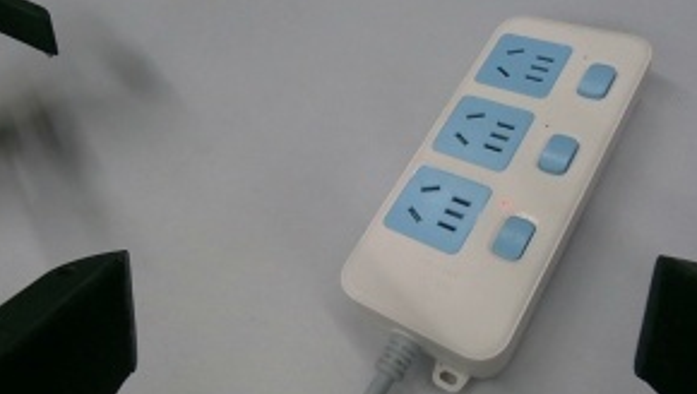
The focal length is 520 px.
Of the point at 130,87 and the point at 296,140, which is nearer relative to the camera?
the point at 296,140

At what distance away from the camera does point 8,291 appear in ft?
0.951

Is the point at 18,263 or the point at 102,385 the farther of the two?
the point at 18,263

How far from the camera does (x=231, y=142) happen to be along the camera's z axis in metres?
0.307

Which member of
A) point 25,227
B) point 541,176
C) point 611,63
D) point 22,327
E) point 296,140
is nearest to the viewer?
point 22,327

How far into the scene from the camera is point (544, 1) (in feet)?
0.998

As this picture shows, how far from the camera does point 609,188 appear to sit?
23.3cm

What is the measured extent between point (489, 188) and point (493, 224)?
1.7 cm

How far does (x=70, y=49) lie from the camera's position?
1.346 feet

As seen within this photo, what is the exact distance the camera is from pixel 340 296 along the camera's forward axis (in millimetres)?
236

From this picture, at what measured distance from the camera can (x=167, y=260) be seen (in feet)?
0.895

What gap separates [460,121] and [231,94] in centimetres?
15.8

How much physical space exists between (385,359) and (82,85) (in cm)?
31.4

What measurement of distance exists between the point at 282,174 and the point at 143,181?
0.091 m

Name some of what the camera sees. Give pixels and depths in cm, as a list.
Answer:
- strip (503,186): 21.3 cm

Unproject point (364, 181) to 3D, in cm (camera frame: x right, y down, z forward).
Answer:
(0.8, -0.8, 26.7)

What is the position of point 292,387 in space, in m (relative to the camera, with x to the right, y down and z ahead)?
(-0.024, 0.082, 0.218)

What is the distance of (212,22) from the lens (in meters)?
0.378
